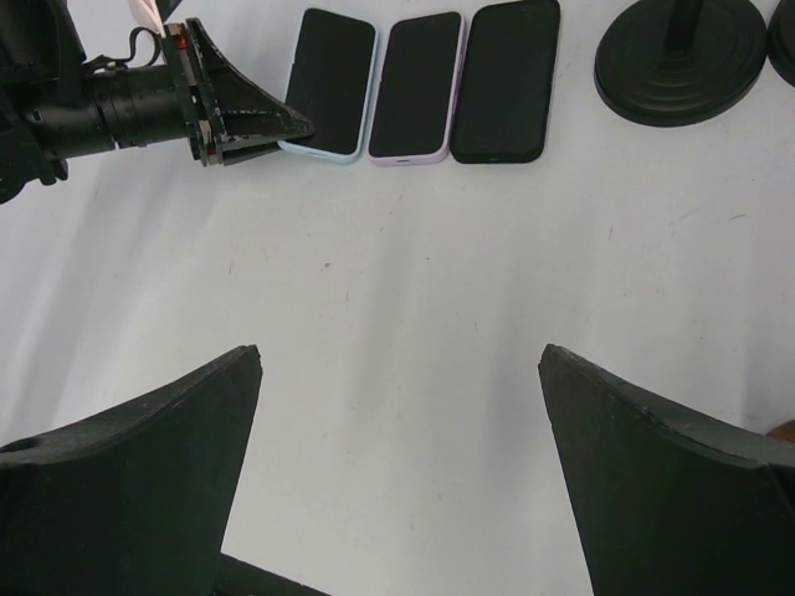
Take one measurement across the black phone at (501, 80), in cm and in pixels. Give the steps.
True size ≈ 7.6 cm
Edges: (462, 75), (550, 87)
Size in pixels = sqrt((550 - 462)^2 + (87 - 75)^2) = 89 px
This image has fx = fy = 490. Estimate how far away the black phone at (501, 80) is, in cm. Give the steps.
Distance = focal length * true size / size in pixels = 490 * 7.6 / 89 = 41.8 cm
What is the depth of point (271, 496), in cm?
38.5
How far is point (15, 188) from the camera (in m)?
0.332
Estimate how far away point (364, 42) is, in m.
0.461
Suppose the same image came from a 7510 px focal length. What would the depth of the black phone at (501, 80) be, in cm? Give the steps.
Distance = focal length * true size / size in pixels = 7510 * 7.6 / 89 = 641.3 cm
